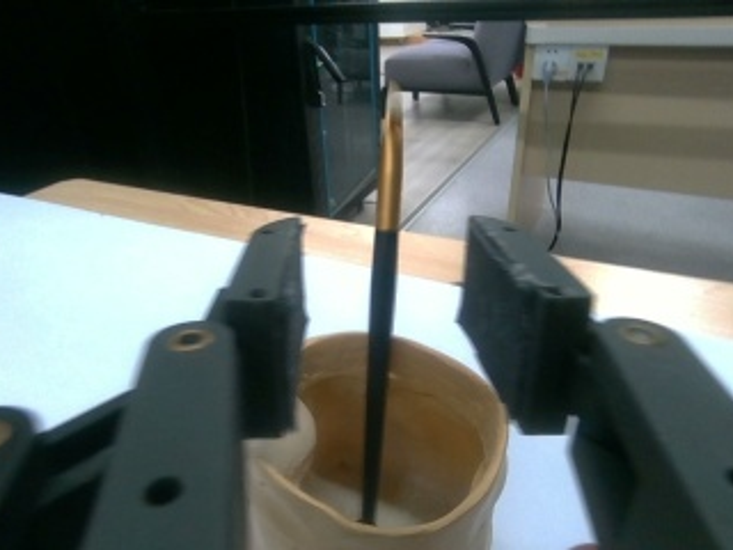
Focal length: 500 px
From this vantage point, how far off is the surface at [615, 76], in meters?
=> 1.241
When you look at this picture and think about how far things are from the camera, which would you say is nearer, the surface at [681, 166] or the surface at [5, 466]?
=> surface at [5, 466]
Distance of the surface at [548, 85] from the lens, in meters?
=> 1.319
